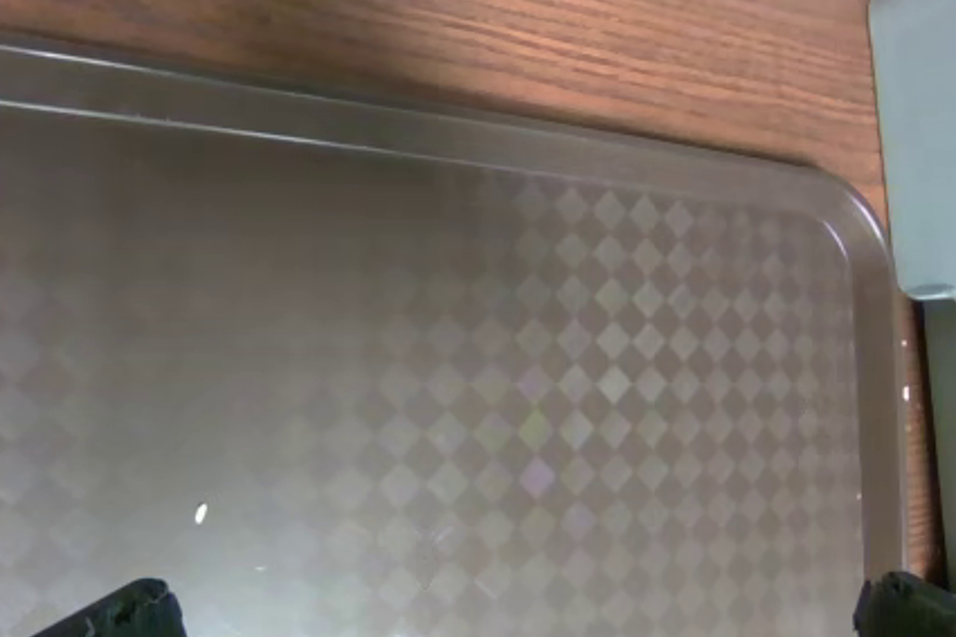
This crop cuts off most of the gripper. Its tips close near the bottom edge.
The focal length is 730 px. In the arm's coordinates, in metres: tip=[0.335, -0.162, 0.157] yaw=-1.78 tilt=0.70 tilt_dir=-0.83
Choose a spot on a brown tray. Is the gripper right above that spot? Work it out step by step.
Brown tray: at (424, 374)
Spot straight below the gripper: (294, 498)
Error right in the image ≈ 0.044 m
Error up in the image ≈ 0.043 m
Image right, in the arm's axes = (cos(yaw), sin(yaw)) = (cos(-1.78), sin(-1.78)) = (-0.208, -0.978)
Image up, in the arm's axes = (-sin(yaw), cos(yaw)) = (0.978, -0.208)
Move = error right * image right + error up * image up = 0.044 * (-0.208, -0.978) + 0.043 * (0.978, -0.208) = (0.033, -0.052) m
New position = tip + move = (0.335, -0.162) + (0.033, -0.052) = (0.368, -0.214) m
Length of the move = sqrt(0.033^2 + (-0.052)^2) = 0.062 m
Lined up (within 0.02 m)? 0.062 >= 0.02, so no
